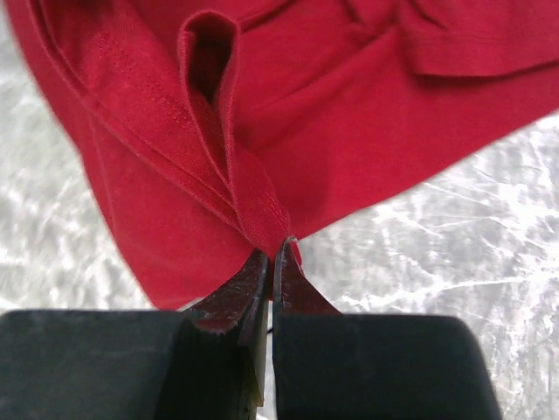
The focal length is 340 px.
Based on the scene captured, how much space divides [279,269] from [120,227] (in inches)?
6.08

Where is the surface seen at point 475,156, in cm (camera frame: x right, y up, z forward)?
(12.9, 3.5, 23.2)

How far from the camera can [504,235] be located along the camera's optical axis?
0.780 ft

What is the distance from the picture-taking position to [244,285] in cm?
9.6

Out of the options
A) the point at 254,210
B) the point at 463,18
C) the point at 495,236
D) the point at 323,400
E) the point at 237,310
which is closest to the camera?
the point at 323,400

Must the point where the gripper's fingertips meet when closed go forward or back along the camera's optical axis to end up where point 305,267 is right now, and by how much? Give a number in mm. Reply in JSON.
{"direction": "forward", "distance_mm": 97}

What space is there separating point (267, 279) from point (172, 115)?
0.349ft

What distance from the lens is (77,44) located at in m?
0.178

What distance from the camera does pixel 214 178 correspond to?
163mm

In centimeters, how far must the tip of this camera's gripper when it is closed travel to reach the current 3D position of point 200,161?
5.7

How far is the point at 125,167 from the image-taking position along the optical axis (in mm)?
211

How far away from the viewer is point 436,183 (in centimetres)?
23.5

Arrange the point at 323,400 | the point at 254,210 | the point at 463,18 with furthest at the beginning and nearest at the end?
the point at 463,18, the point at 254,210, the point at 323,400

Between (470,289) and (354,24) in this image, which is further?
(470,289)

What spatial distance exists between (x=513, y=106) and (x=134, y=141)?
0.229m

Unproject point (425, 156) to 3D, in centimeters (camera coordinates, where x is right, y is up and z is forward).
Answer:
(9.3, 3.5, 22.8)

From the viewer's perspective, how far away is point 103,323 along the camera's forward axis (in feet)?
0.110

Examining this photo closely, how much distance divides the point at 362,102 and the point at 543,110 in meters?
0.117

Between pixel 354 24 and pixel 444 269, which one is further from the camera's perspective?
pixel 444 269

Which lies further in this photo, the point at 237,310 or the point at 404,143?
the point at 404,143

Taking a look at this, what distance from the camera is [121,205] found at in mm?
216

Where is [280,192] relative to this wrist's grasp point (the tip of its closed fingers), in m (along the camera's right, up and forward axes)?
(0.001, 0.029, 0.085)

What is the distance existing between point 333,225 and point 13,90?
24.4 cm

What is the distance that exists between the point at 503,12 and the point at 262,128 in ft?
0.544

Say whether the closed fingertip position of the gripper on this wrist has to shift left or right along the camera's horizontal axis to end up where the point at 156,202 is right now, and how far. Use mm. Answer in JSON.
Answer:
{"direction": "left", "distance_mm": 76}

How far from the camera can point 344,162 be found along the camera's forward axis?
0.230 metres

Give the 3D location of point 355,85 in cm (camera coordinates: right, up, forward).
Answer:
(4.5, 8.0, 22.2)
